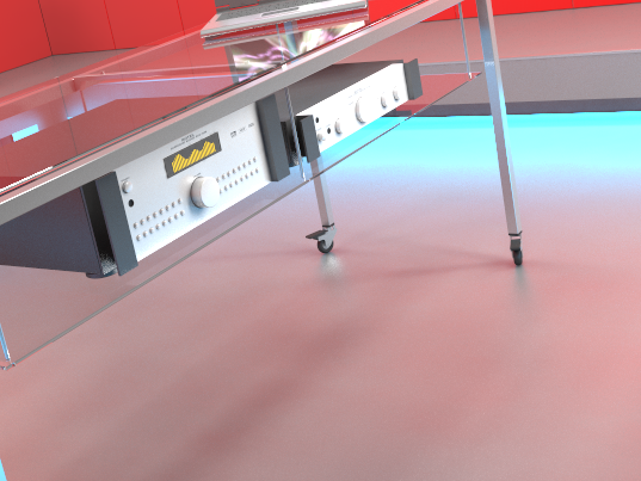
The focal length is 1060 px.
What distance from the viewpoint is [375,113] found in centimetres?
204

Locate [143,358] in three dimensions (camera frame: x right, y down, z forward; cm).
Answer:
(-40, 27, 240)

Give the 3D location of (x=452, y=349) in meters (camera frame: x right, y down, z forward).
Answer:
(0.27, 0.22, 2.19)

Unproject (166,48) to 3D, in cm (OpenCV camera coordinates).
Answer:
(-31, -39, 211)

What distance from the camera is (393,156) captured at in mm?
3581

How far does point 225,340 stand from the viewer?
2.42 meters

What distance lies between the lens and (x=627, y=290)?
2304 millimetres

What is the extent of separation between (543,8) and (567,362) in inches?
98.3

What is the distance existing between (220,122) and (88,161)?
33 centimetres

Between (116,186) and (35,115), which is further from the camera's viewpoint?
(35,115)

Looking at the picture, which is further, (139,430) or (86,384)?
(86,384)

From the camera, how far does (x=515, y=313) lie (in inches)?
90.3

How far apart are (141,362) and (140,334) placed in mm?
157

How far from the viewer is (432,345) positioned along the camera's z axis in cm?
222

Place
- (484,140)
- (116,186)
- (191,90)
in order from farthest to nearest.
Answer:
(484,140) > (191,90) > (116,186)

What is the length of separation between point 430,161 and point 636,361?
5.01 ft

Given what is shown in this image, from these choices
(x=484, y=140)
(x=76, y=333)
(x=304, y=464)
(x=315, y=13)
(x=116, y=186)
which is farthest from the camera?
(x=484, y=140)

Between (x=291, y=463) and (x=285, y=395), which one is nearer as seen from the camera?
(x=291, y=463)

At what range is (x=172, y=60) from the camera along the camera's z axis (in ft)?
6.38

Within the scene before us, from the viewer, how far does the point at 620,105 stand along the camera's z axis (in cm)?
360

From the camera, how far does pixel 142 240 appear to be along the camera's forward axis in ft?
4.97

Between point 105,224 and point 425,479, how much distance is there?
692 mm

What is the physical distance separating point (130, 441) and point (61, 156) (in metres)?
0.86
